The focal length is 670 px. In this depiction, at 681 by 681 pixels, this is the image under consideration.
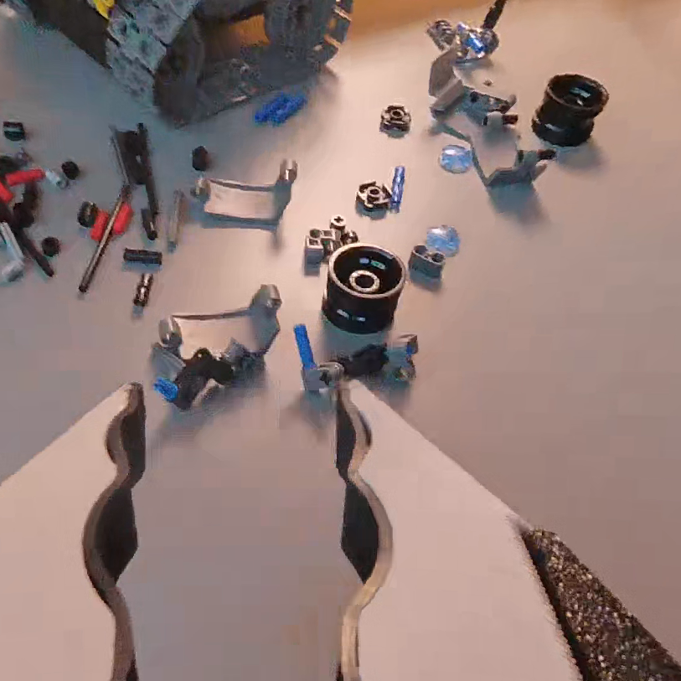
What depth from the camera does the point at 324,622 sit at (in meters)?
0.197

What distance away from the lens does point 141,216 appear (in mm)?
304

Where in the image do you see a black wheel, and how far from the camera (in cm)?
(361, 288), 27.6 cm

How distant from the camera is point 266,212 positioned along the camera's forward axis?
31.8 centimetres

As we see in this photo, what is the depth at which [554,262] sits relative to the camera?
32.5 cm
